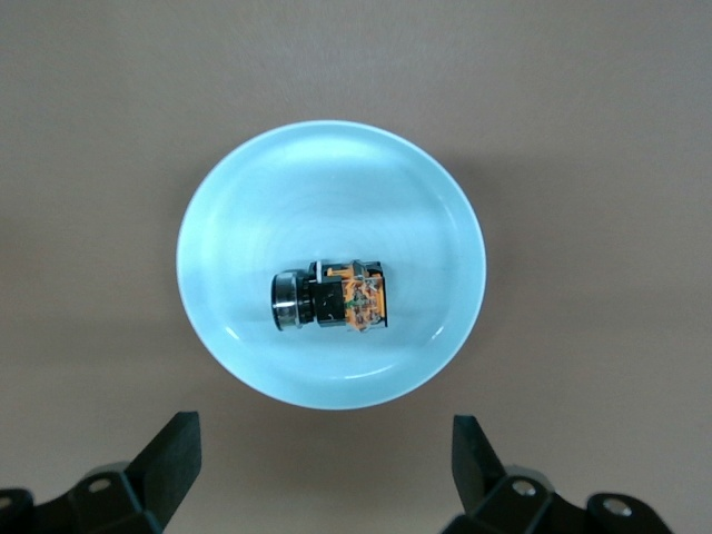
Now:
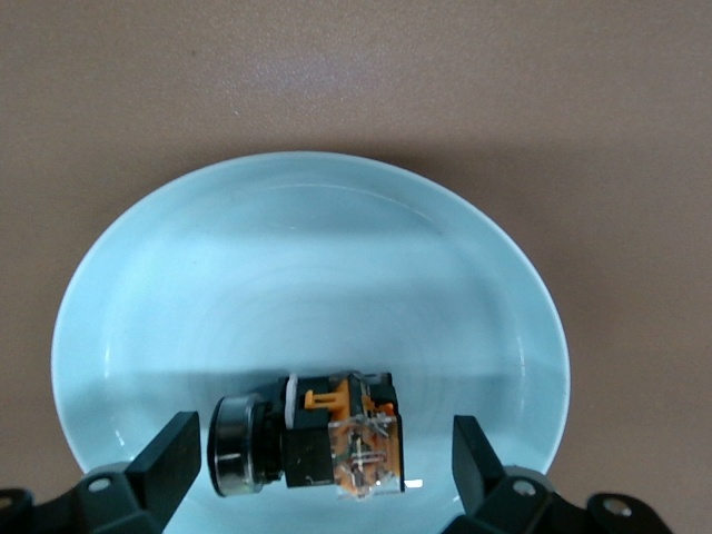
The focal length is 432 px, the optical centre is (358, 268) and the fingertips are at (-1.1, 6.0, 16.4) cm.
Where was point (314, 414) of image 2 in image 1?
[333, 277]
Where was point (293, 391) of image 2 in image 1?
[320, 266]
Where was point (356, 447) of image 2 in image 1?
[358, 296]
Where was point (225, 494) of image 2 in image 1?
[282, 329]
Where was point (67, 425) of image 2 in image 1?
[184, 292]
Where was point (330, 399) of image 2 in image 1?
[343, 272]
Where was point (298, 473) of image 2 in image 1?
[324, 311]
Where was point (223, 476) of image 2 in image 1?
[281, 317]
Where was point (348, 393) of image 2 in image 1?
[353, 269]
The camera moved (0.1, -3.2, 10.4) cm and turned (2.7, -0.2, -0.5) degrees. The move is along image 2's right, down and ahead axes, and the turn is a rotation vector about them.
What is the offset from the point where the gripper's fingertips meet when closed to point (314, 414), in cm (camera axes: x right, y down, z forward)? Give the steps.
In image 1: (333, 277)
Lens distortion: small
Corrected for the turn = (333, 277) rotated by (-2.7, 0.2, 0.5) degrees = (334, 297)
Parallax in y = 297 − 414 = -117 px
Pixels from centre = 297 − 268 = 29 px
Depth = (focal length × move down − pixels from centre × move ahead) / parallax = (432 × (-3.2) − 29 × 10.4) / (-117) = (-1382.4 − 301.6) / (-117) = -1684 / (-117) = 14.4 cm
Right of the camera = (x − centre x) × depth / focal length = (314 − 358) × 14.4 / 432 = -1.5 cm
Down from the camera = (y − centre y) × depth / focal length = (414 − 268) × 14.4 / 432 = 4.9 cm
Offset = (right, down, depth) − fingertips = (-1.5, 4.9, 14.4) − (-1.1, 6.0, 16.4) = (-0.4, -1.1, -2.0) cm
Between the fingers? maybe
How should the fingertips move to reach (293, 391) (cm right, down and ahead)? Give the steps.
In image 1: (320, 266)
Lens distortion: small
Corrected for the turn = (320, 266) rotated by (-2.7, 0.2, 0.5) degrees = (321, 286)
Parallax in y = 286 − 391 = -105 px
Pixels from centre = 286 − 268 = 18 px
Depth = (focal length × move down − pixels from centre × move ahead) / parallax = (432 × (-3.2) − 18 × 10.4) / (-105) = (-1382.4 − 187.2) / (-105) = -1569.6 / (-105) = 14.9 cm
Right of the camera = (x − centre x) × depth / focal length = (293 − 358) × 14.9 / 432 = -2.2 cm
Down from the camera = (y − centre y) × depth / focal length = (391 − 268) × 14.9 / 432 = 4.2 cm
Offset = (right, down, depth) − fingertips = (-2.2, 4.2, 14.9) − (-1.1, 6.0, 16.4) = (-1.1, -1.8, -1.5) cm
Between the fingers? no
